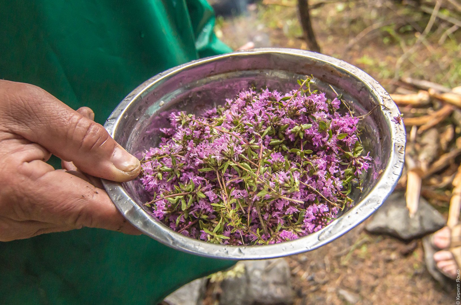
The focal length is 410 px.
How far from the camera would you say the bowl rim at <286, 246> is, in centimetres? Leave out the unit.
24.0

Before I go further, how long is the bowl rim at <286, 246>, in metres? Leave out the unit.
0.185

